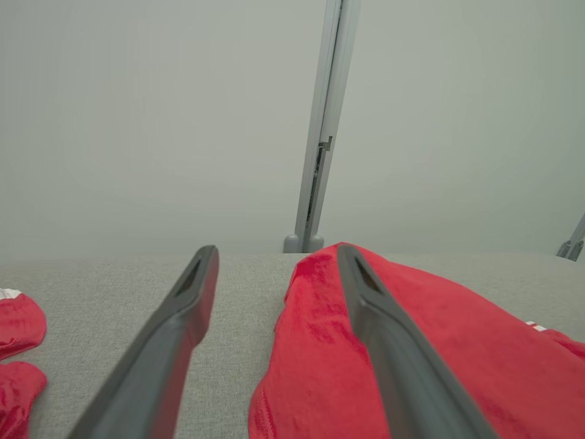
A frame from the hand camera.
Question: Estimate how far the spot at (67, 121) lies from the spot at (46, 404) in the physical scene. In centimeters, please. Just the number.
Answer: 57.6

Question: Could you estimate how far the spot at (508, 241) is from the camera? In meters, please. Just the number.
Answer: 0.972

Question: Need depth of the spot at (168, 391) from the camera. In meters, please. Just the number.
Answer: 0.061

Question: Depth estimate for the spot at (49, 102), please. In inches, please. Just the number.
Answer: 22.1

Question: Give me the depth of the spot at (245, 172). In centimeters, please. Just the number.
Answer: 70.3

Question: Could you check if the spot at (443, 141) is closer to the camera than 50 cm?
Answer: No.

